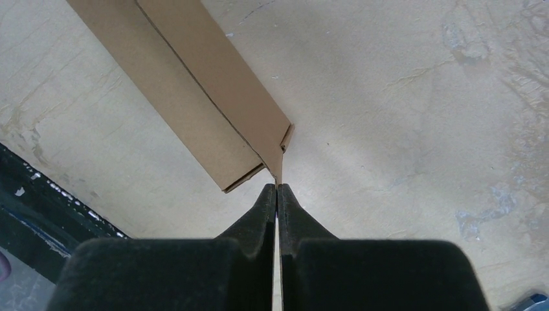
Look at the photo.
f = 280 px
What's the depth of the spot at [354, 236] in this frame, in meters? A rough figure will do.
About 0.29 m.
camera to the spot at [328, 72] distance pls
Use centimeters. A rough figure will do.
About 25 cm.
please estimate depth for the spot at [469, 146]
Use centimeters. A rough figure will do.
About 25 cm.
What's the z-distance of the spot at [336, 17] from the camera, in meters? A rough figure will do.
About 0.24 m.
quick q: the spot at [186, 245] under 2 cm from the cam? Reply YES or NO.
NO.
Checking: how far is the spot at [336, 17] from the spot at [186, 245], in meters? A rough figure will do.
About 0.25 m.
